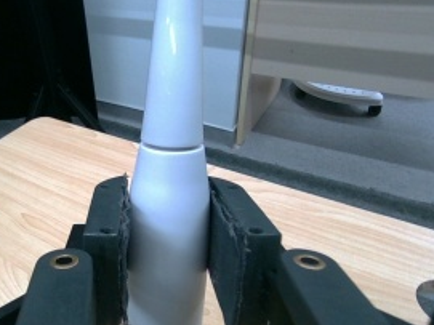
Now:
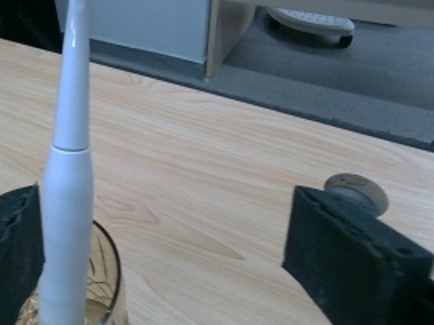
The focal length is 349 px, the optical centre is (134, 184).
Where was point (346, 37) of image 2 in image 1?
[375, 107]
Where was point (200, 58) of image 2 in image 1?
[231, 126]
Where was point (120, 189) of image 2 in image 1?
hidden
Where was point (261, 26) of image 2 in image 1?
[288, 95]
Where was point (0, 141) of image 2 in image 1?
[62, 228]
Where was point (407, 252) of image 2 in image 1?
on the gripper
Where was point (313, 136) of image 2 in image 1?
[390, 234]
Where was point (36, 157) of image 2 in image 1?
hidden
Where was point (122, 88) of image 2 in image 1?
hidden
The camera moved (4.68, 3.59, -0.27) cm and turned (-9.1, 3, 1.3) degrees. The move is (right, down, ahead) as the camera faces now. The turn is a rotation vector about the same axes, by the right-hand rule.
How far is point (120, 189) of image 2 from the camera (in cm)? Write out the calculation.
In image 1: hidden, so can't triangulate
Estimated depth ≈ 31.3 cm
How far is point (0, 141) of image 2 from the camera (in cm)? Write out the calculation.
In image 1: (62, 228)
Lens distortion: small
Corrected for the turn = (62, 228) rotated by (9.1, -3, -1.3) degrees = (44, 174)
Disparity in x = 44 - 0 = 44 px
Pixels from centre = 44 - 134 = -90 px
Depth = (focal length · move right - pixels from centre · move ahead) / disparity = (349 · 4.68 - (-90) · (-0.27)) / 44 = (1633.32 - 24.3) / 44 = 1609.02 / 44 = 36.6 cm
